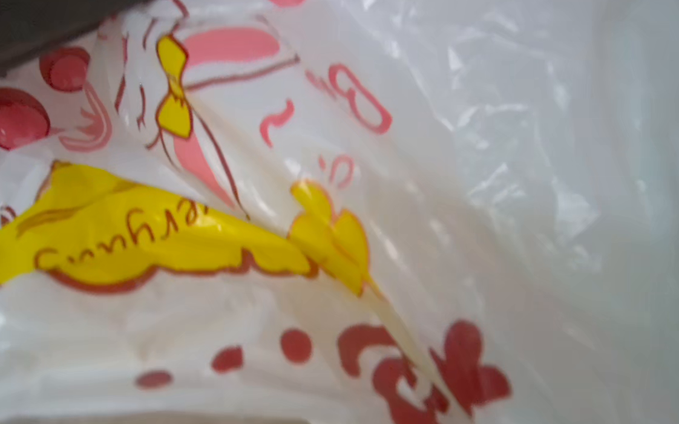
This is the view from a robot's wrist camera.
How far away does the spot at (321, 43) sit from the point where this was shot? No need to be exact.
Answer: 124 mm.
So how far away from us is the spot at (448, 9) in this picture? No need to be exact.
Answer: 119 mm.
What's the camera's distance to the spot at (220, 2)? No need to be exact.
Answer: 122 mm.
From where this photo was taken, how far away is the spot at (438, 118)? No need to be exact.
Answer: 120 mm.
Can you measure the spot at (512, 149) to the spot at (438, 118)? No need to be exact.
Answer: 19 mm.
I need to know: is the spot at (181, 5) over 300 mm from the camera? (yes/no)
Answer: No.
